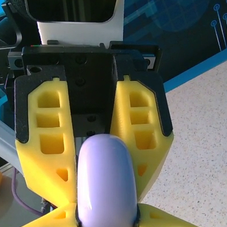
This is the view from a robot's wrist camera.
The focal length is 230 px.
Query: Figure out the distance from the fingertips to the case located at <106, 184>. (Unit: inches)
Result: Approx. 1.2 in
